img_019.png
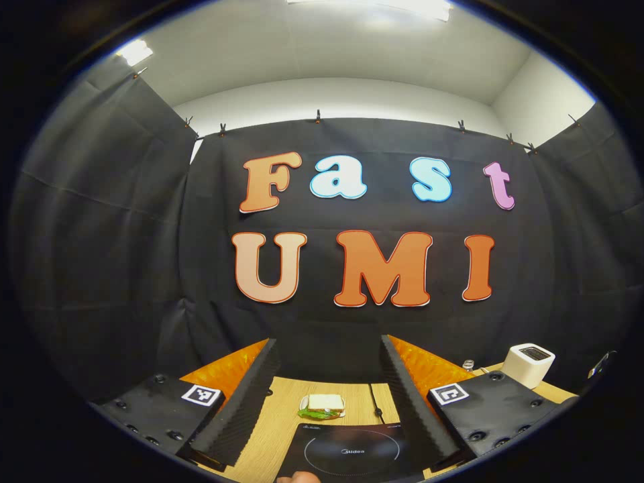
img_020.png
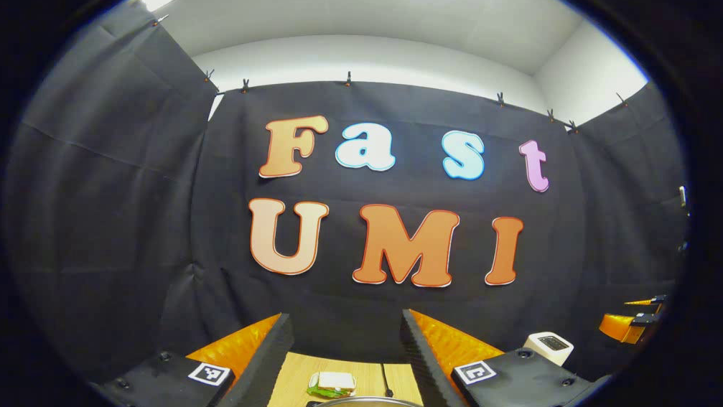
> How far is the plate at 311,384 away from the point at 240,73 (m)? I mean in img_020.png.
Approximately 1.956 metres.
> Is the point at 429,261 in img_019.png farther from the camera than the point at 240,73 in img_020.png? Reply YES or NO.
NO.
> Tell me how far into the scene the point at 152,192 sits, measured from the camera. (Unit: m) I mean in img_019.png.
Approximately 0.702 metres.
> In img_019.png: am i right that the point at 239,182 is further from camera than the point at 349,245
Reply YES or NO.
YES.
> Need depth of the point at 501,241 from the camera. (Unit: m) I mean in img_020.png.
Approximately 0.753 metres.
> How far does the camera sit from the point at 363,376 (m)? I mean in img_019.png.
Approximately 0.691 metres.
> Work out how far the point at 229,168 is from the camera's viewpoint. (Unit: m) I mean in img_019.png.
Approximately 0.940 metres.
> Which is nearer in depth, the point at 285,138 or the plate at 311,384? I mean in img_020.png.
The plate at 311,384.
